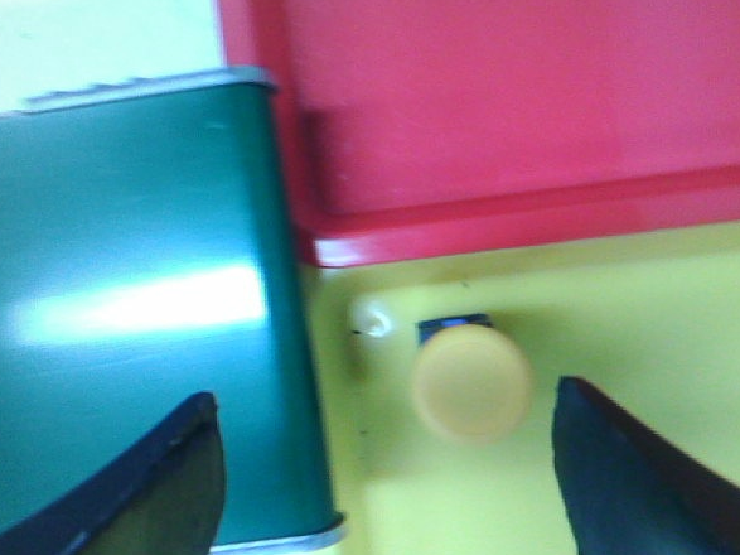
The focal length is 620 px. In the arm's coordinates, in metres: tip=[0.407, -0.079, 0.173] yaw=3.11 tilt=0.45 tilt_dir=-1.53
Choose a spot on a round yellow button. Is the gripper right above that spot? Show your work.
Round yellow button: at (472, 382)
Spot straight below the gripper: (403, 389)
Offset right in the picture ≈ 0.021 m
Offset up in the picture ≈ 0.002 m
Picture right, in the arm's axes = (cos(yaw), sin(yaw)) = (cos(3.11), sin(3.11)) = (-1.000, 0.032)
Picture up, in the arm's axes = (-sin(yaw), cos(yaw)) = (-0.032, -1.000)
Move = offset right * picture right + offset up * picture up = 0.021 * (-1.000, 0.032) + 0.002 * (-0.032, -1.000) = (-0.021, -0.001) m
New position = tip + move = (0.407, -0.079) + (-0.021, -0.001) = (0.386, -0.080) m
Length of the move = sqrt((-0.021)^2 + (-0.001)^2) = 0.021 m
Lined up (within 0.02 m)? 0.021 >= 0.02, so no
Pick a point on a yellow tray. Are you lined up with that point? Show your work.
Yellow tray: at (662, 318)
Spot straight below the gripper: (403, 389)
Offset right in the picture ≈ 0.108 m
Offset up in the picture ≈ 0.020 m
Picture right, in the arm's axes = (cos(yaw), sin(yaw)) = (cos(3.11), sin(3.11)) = (-1.000, 0.032)
Picture up, in the arm's axes = (-sin(yaw), cos(yaw)) = (-0.032, -1.000)
Move = offset right * picture right + offset up * picture up = 0.108 * (-1.000, 0.032) + 0.020 * (-0.032, -1.000) = (-0.109, -0.017) m
New position = tip + move = (0.407, -0.079) + (-0.109, -0.017) = (0.298, -0.096) m
Length of the move = sqrt((-0.109)^2 + (-0.017)^2) = 0.110 m
Lined up (within 0.02 m)? 0.110 >= 0.02, so no
